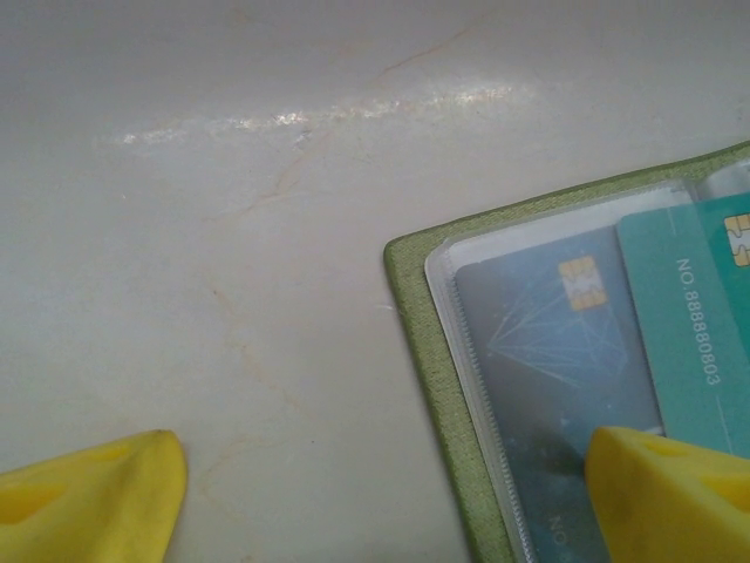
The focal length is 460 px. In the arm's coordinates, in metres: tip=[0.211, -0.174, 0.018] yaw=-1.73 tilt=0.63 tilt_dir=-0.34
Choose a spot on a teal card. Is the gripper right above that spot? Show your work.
Teal card: pixel (686, 252)
Going straight down, the gripper lands at: (380, 448)
Gap right in the image ≈ 0.067 m
Gap up in the image ≈ 0.041 m
Image right, in the arm's axes = (cos(yaw), sin(yaw)) = (cos(-1.73), sin(-1.73)) = (-0.159, -0.987)
Image up, in the arm's axes = (-sin(yaw), cos(yaw)) = (0.987, -0.159)
Move = gap right × image right + gap up × image up = 0.067 × (-0.159, -0.987) + 0.041 × (0.987, -0.159) = (0.030, -0.073) m
Goal = tip + move = (0.211, -0.174) + (0.030, -0.073) = (0.241, -0.247) m
Distance to move = √(0.030² + (-0.073)²) = 0.079 m
Lined up (within 0.02 m)? 0.079 ≥ 0.02, so no
